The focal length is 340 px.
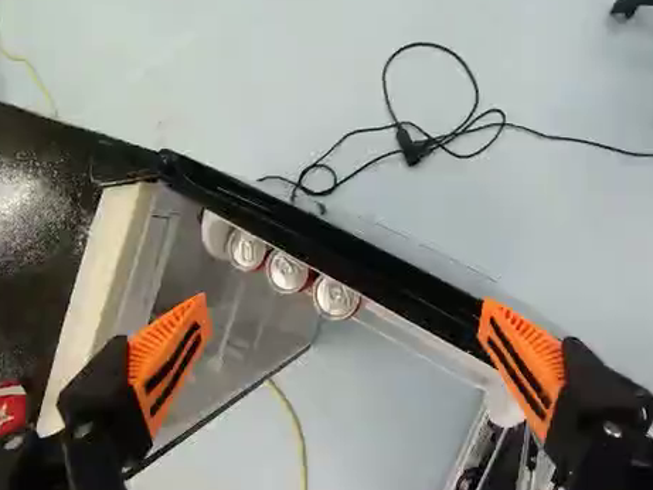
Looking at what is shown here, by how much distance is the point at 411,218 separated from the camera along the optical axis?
1059mm

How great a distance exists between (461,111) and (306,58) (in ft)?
1.902

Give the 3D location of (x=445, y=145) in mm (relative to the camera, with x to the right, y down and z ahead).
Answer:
(373, -313, 1027)

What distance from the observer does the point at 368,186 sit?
110.9 centimetres

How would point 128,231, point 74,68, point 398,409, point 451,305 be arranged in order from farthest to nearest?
point 74,68 → point 398,409 → point 128,231 → point 451,305

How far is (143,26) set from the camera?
4.795 ft

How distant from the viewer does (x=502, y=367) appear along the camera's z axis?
0.507 ft

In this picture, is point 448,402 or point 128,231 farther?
point 448,402

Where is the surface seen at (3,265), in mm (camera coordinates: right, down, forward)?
(-408, 25, 445)

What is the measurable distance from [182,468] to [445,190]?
1361 millimetres

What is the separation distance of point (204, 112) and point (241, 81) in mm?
194

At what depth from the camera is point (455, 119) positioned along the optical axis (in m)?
1.018

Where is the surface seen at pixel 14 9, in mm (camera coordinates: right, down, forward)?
(-1645, -1247, 1769)

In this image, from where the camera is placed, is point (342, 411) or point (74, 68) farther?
point (74, 68)

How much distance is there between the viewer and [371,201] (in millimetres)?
1104

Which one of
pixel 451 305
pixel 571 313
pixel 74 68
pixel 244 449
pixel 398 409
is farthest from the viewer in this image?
pixel 74 68

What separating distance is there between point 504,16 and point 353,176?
0.671 meters

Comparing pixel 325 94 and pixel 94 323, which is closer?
pixel 94 323

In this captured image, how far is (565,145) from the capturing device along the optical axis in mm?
915

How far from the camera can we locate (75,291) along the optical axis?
39.6 centimetres

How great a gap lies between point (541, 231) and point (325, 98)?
816 millimetres

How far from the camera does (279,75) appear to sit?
4.033 feet

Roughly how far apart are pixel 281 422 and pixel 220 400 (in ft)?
1.767
